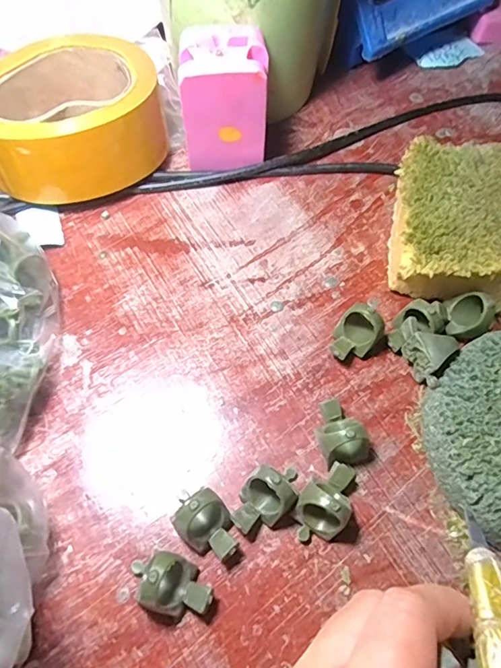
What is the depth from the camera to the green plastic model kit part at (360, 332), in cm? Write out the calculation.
Edges: (375, 310), (337, 359)
True size across the line of sight ≈ 3.1 cm
Apparent size = √((375 − 337)² + (359 − 310)²) = 62 px
Focal length ≈ 500 px
Distance from the camera = focal length × true size / apparent size = 500 × 3.1 / 62 = 25.0 cm
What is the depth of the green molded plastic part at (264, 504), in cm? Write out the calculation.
Edges: (236, 527), (295, 470)
True size across the line of sight ≈ 3.4 cm
Apparent size = √((295 − 236)² + (527 − 470)²) = 82 px
Distance from the camera = focal length × true size / apparent size = 500 × 3.4 / 82 = 20.7 cm
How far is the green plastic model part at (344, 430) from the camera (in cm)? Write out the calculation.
Edges: (330, 399), (330, 468)
True size across the line of sight ≈ 3.1 cm
Apparent size = 468 − 399 = 69 px
Distance from the camera = focal length × true size / apparent size = 500 × 3.1 / 69 = 22.5 cm
